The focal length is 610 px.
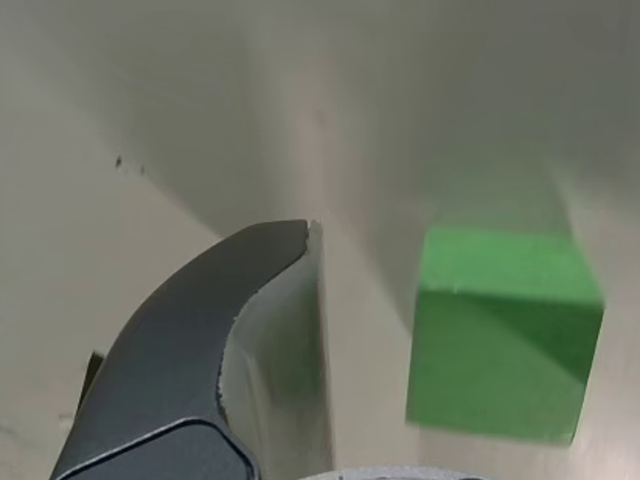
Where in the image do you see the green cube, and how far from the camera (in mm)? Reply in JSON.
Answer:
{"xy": [505, 328], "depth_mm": 136}

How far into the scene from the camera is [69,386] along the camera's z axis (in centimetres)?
22.2

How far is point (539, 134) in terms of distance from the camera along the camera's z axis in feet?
0.525

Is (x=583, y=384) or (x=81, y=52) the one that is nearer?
(x=583, y=384)

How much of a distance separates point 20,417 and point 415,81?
7.67 inches

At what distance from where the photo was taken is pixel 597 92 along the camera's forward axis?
15.4cm

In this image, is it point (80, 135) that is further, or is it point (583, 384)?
point (80, 135)

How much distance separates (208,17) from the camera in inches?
6.60

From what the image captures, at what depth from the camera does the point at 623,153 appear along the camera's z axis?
15.7 centimetres

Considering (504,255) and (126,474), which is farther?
(504,255)

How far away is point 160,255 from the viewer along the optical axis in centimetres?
19.5

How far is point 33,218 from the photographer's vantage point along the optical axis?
0.658 feet

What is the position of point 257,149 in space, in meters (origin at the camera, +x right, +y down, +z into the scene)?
(-0.018, -0.026, 0.177)

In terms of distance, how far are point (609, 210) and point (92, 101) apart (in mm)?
150

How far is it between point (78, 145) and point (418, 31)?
0.350 feet

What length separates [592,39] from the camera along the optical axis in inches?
5.92

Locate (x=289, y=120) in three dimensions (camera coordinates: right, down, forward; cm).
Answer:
(-0.8, -3.3, 17.2)

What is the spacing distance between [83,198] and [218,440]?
0.473 feet
